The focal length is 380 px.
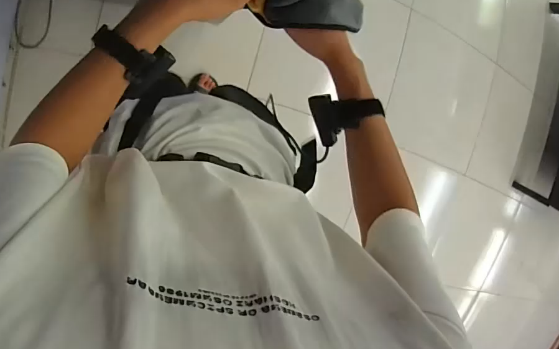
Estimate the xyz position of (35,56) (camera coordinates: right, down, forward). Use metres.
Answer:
(-0.911, -0.484, 1.208)

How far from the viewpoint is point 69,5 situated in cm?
117.7

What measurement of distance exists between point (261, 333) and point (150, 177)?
202 mm

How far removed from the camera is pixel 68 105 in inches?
12.91

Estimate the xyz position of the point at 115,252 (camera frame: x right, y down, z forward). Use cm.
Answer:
(-12.3, 6.0, 26.6)

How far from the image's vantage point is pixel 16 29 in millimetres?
1120

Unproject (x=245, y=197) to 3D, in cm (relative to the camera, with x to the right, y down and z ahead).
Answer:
(-3.4, 2.2, 37.5)

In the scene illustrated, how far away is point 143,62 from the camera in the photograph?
0.360 metres

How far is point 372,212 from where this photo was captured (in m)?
0.460

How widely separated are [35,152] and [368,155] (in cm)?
37.2

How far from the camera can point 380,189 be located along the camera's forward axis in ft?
1.491

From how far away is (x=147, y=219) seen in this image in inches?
11.38

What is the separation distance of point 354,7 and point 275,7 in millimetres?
141

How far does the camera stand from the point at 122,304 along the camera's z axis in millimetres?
201

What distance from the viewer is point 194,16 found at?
37.8cm
